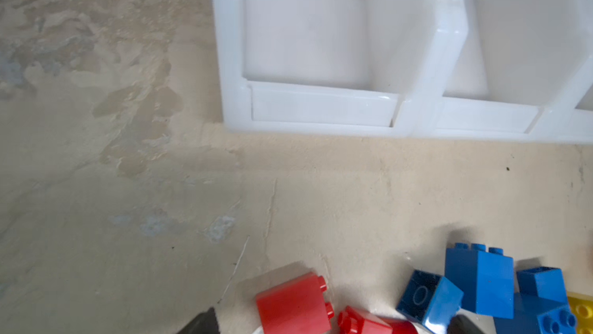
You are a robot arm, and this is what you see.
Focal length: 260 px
A tray lid slides in from the camera's right side. Which is hidden first: the red lego at (295, 312) or the blue brick at (479, 271)?
The blue brick
After a horizontal flip of the picture, would the red lego at (295, 312) sit further to the left or right than the blue square lego at (431, 297)?
Right
In which direction, left or right, would the blue brick at (479, 271) travel across the frame if it were brought toward the middle?
Left
